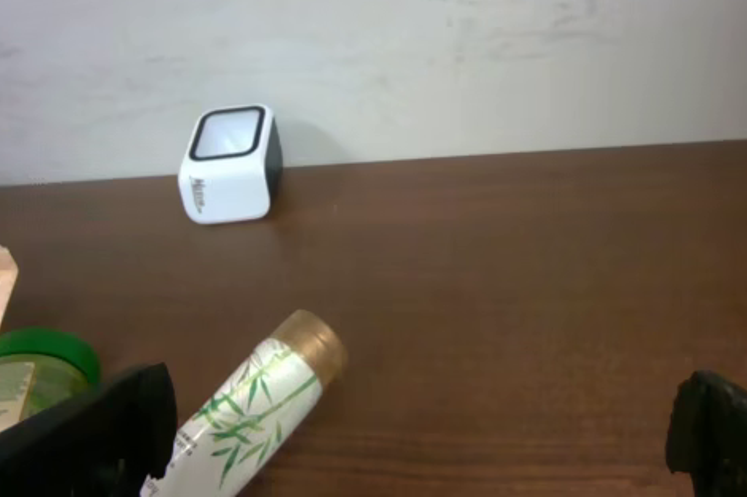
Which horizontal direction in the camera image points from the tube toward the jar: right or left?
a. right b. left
b
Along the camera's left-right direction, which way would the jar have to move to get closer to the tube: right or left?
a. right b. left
a
